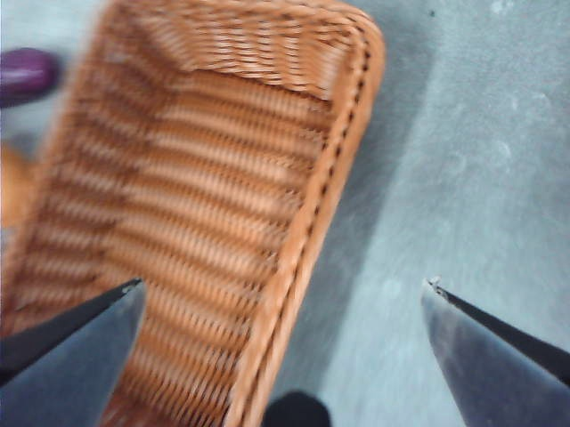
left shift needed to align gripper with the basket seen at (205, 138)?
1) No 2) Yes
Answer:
2
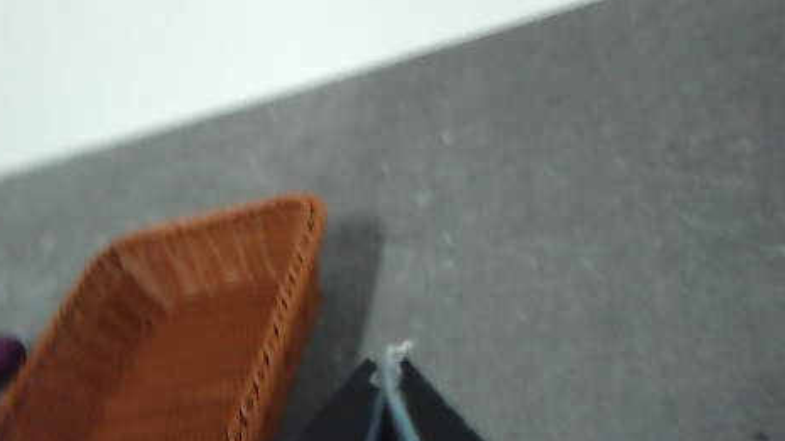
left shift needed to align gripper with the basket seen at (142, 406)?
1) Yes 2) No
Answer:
1
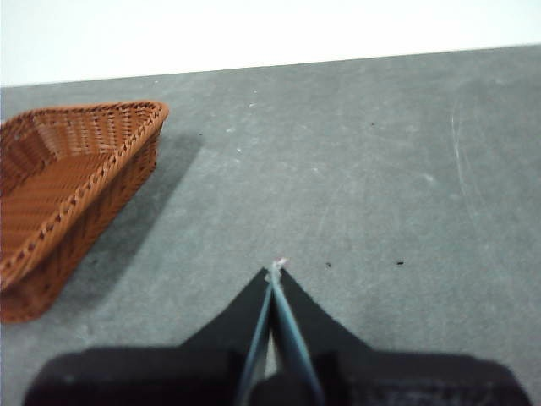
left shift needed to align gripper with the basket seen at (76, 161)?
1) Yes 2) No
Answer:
1
